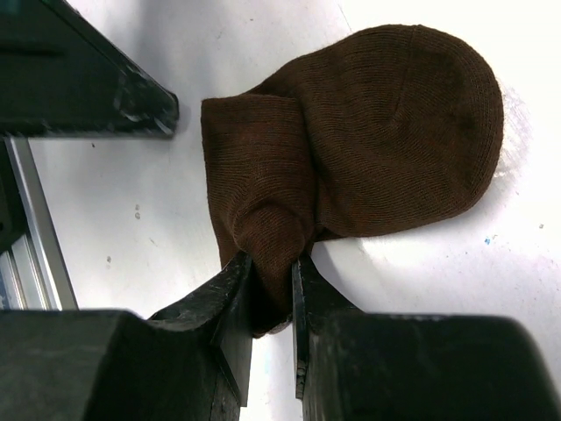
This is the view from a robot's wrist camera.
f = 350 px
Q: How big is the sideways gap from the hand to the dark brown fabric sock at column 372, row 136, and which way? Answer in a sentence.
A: The lateral move that lines the hand up with the dark brown fabric sock is 3.7 cm right.
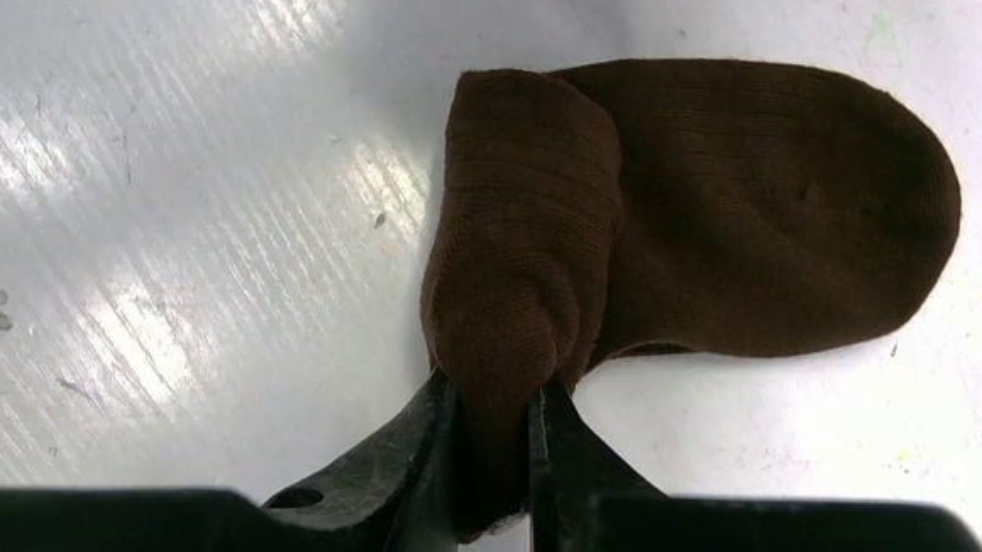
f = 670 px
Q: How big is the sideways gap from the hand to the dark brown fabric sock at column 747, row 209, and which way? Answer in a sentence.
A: The lateral move that lines the hand up with the dark brown fabric sock is 6.4 cm right.
